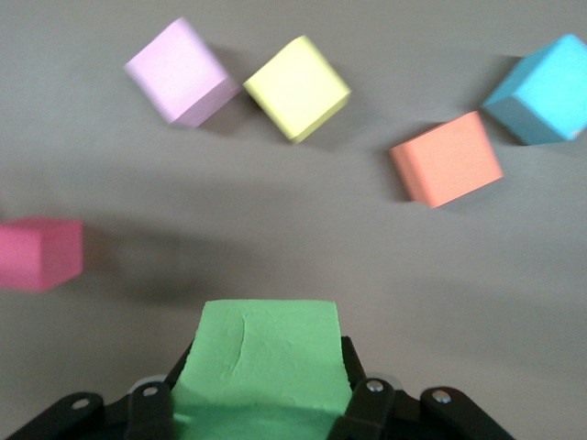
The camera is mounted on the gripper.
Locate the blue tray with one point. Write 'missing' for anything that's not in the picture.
missing
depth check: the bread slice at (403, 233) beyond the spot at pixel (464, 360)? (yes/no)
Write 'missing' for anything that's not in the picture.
missing
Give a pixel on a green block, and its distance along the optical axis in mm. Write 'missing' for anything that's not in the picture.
(261, 361), 121 millimeters
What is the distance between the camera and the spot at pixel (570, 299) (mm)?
I'd say 363 millimeters.
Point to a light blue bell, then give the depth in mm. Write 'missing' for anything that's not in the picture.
missing
